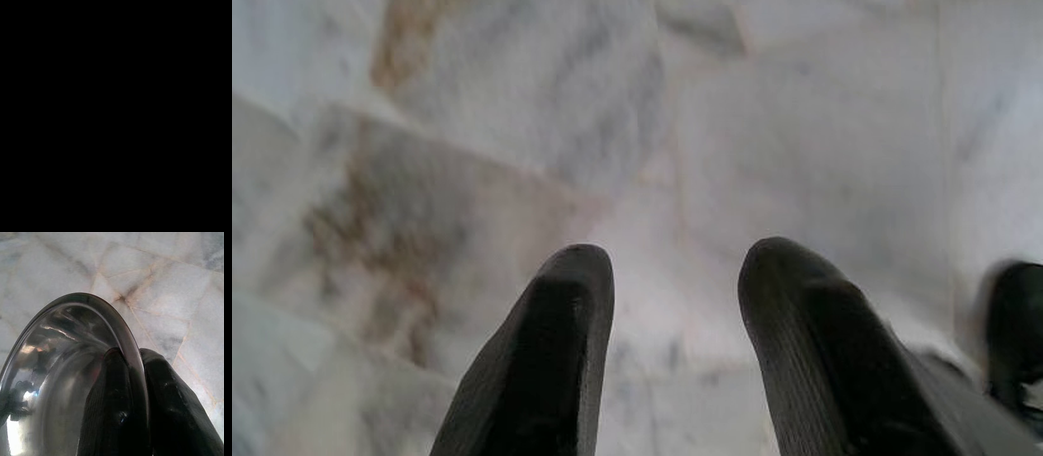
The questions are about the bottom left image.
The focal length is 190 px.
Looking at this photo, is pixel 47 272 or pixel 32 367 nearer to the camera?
pixel 32 367

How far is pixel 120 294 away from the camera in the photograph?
71.6 centimetres

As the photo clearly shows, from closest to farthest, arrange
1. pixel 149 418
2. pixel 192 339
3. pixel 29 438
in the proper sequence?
pixel 149 418
pixel 29 438
pixel 192 339

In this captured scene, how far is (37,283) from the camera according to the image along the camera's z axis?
0.756 meters

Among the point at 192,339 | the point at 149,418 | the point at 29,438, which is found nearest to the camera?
the point at 149,418

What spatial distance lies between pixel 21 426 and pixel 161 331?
1.930 ft

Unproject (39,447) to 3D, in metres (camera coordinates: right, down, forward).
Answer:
(-0.065, 0.093, 0.170)

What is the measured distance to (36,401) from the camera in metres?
0.185

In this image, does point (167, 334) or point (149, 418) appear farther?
point (167, 334)

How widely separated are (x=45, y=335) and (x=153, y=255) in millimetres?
717

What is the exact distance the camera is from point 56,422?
0.175 meters

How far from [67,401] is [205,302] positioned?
2.289 feet

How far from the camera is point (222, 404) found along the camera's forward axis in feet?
2.077

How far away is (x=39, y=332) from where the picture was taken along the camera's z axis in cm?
17.7

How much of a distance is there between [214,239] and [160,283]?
31.8cm

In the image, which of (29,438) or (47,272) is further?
(47,272)

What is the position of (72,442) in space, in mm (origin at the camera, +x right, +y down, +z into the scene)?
(-34, 83, 159)

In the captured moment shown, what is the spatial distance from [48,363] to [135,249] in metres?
0.725

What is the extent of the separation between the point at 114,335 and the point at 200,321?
0.692 metres

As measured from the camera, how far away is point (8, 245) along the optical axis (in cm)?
79.4

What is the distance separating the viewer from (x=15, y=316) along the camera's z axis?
726 mm

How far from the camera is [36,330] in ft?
0.579

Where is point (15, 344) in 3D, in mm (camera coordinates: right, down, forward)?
(-95, 1, 185)
